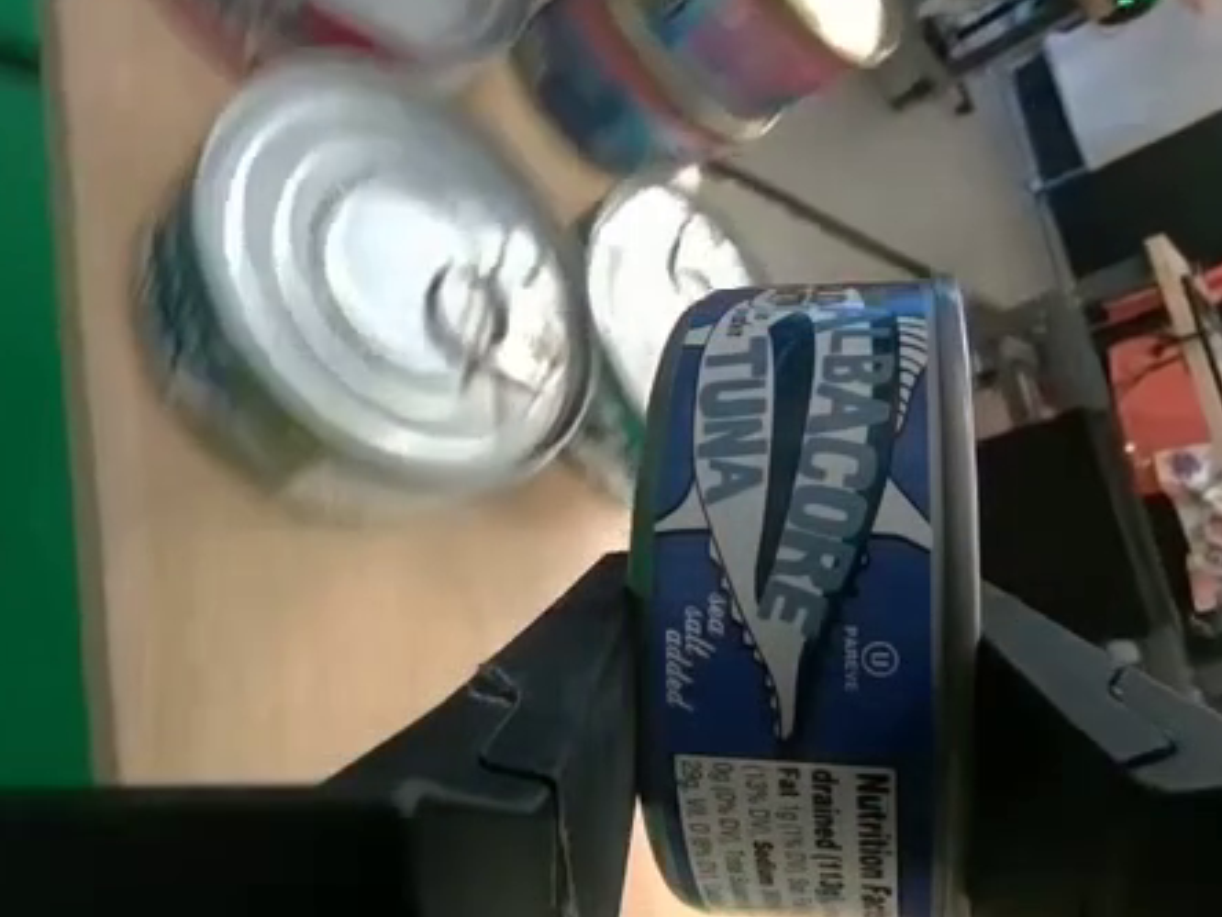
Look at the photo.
Suppose the silver lid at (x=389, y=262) gets bumped rightward in the photo. Does that move it toward the centre?
=> yes
Would nudging the camera rightward bring the silver lid closer to the middle of the view?
=> no
